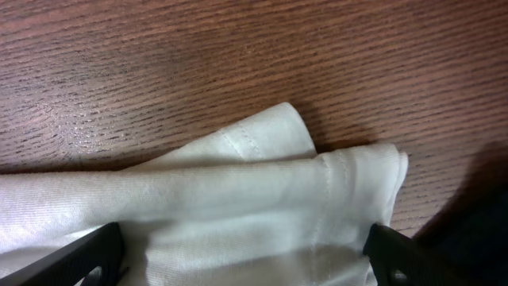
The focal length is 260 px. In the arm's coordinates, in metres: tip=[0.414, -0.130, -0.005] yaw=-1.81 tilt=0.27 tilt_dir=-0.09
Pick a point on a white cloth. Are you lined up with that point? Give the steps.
White cloth: at (262, 198)
Where the gripper would land: (251, 236)
Error right in the picture ≈ 0.003 m
Error up in the picture ≈ 0.015 m
Picture right, in the arm's axes = (cos(yaw), sin(yaw)) = (cos(-1.81), sin(-1.81)) = (-0.237, -0.972)
Picture up, in the arm's axes = (-sin(yaw), cos(yaw)) = (0.972, -0.237)
Move = error right × picture right + error up × picture up = 0.003 × (-0.237, -0.972) + 0.015 × (0.972, -0.237) = (0.014, -0.006) m
Target = tip + move = (0.414, -0.130) + (0.014, -0.006) = (0.428, -0.136) m
Length of the move = √(0.014² + (-0.006)²) = 0.015 m
Lined up (within 0.02 m)? 0.015 < 0.02, so yes
